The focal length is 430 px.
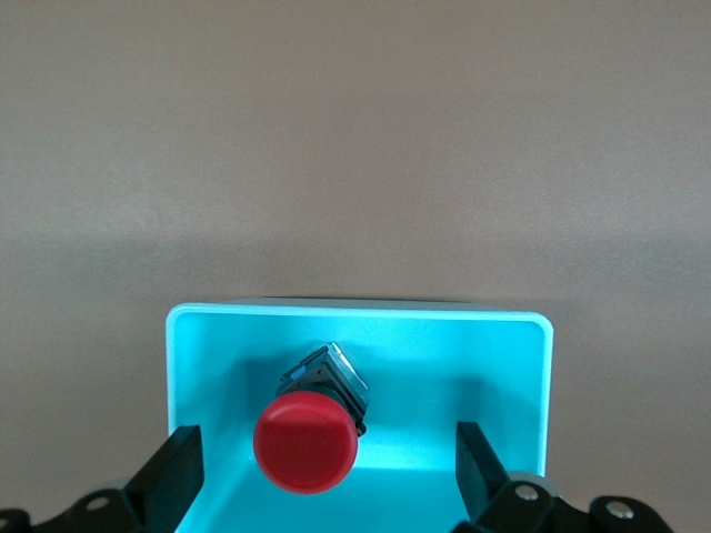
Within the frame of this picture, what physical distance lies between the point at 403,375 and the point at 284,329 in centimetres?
7.0

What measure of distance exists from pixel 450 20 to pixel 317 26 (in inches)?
2.74

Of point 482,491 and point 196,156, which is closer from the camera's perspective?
point 482,491

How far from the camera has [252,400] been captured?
240 millimetres

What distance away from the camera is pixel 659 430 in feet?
0.76

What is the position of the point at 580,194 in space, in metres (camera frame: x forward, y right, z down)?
(0.225, 0.116, -0.040)

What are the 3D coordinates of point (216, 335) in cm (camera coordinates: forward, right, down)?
(20.2, -6.7, 3.0)

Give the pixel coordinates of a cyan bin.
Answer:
(356, 318)

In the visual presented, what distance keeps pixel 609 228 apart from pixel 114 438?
0.30 meters

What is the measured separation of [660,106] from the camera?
21.9 centimetres

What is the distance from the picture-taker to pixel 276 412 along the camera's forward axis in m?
0.15

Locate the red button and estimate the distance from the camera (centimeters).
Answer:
(306, 444), 15.4 centimeters

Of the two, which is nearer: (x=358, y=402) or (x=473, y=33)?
(x=358, y=402)

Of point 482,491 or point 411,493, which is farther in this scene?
point 411,493

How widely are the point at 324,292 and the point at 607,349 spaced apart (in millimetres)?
155

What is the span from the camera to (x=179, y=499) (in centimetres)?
13.0

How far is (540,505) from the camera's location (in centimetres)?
9.9

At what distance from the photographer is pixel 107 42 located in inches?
9.09

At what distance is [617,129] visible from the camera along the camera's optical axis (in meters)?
0.22
